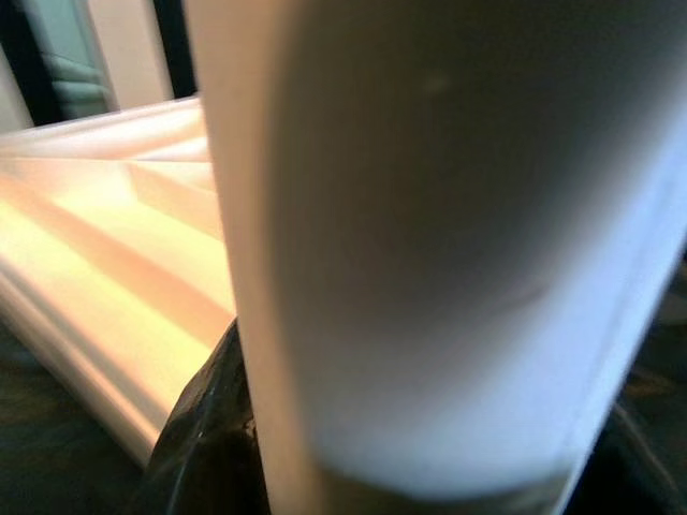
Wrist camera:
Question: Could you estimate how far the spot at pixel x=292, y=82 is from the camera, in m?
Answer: Roughly 0.040 metres.

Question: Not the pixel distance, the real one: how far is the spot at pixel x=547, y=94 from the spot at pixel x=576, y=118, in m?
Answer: Roughly 0.005 metres.

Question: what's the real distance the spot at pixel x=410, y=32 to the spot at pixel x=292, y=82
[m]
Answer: Roughly 0.012 metres.

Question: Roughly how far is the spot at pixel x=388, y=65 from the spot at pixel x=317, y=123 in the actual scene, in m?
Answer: Roughly 0.008 metres.

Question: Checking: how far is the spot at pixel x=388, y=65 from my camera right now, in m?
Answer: Roughly 0.038 metres.

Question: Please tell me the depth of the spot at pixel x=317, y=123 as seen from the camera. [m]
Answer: Roughly 0.040 metres.

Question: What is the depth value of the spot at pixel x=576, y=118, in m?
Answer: Roughly 0.041 metres.

